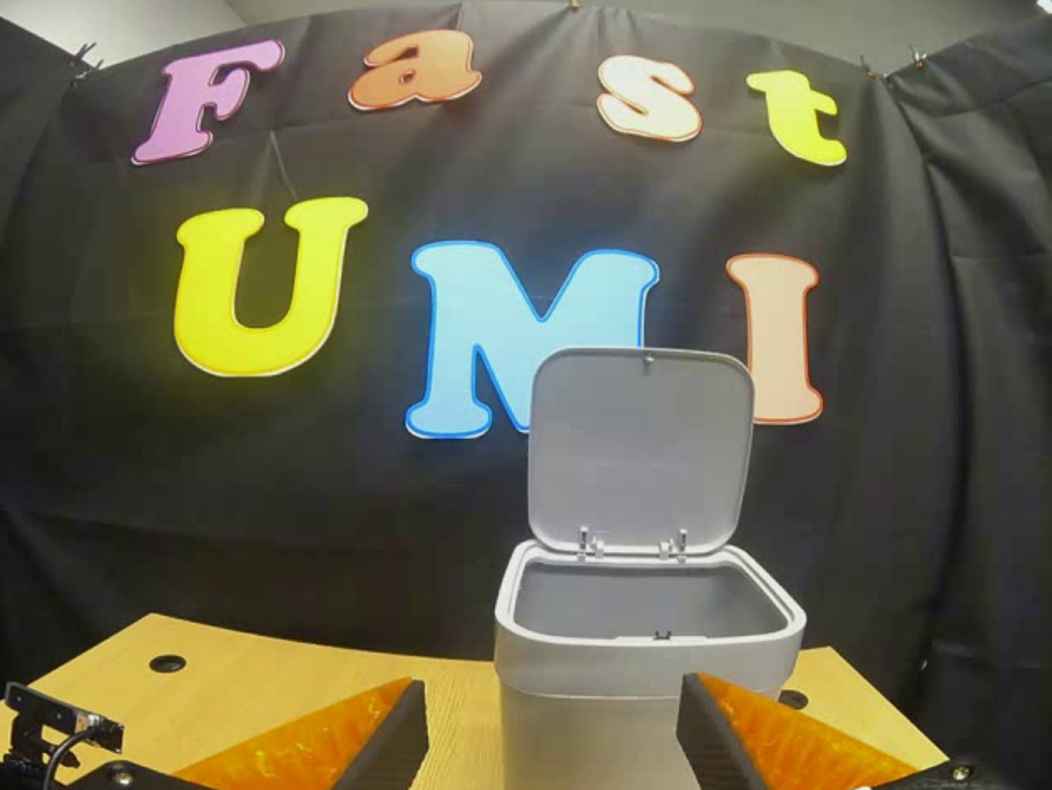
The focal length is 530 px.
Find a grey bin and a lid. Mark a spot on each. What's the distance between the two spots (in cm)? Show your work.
Grey bin: at (641, 605), depth ≈ 48.4 cm
Lid: at (641, 407), depth ≈ 45.1 cm
Gap across the image ≈ 20.7 cm
Depth gap = 48.4 - 45.1 = 3.3 cm
Distance = √(gap across the image² + depth gap²) = √(20.7² + 3.3²) = 21.0 cm
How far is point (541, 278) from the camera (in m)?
0.71
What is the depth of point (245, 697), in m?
0.51
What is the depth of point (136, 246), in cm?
57.2
